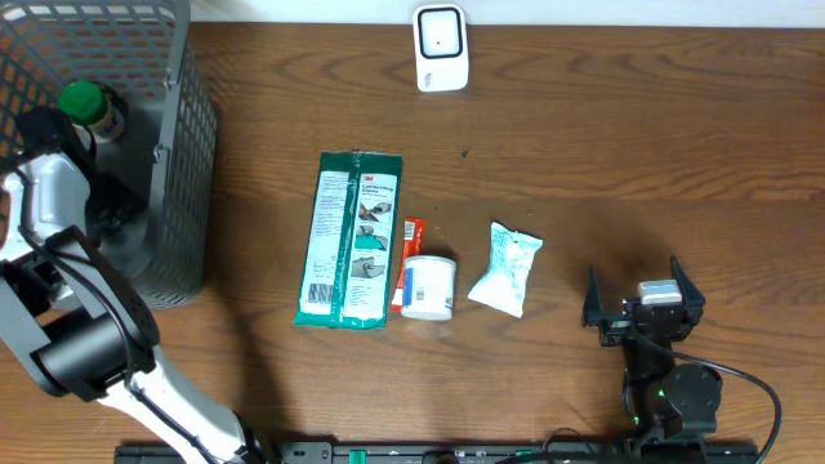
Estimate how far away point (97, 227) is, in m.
0.81
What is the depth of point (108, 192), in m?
0.76
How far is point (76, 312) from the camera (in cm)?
50.5
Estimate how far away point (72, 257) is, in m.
0.48
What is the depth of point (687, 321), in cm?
68.6
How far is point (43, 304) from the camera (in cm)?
51.5
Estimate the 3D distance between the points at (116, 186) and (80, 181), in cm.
20.3
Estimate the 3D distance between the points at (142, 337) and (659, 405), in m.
0.52
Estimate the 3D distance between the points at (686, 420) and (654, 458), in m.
0.08
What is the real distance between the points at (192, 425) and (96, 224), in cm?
34.7
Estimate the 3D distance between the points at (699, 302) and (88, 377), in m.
0.65
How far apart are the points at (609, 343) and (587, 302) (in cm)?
6.9
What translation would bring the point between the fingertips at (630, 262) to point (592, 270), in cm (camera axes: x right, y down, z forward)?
-5.2, 1.0, -0.5
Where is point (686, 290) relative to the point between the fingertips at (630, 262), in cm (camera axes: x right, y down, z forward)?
4.5, 3.1, -5.9
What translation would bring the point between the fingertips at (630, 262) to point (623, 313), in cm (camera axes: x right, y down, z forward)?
-3.2, 5.9, -6.1
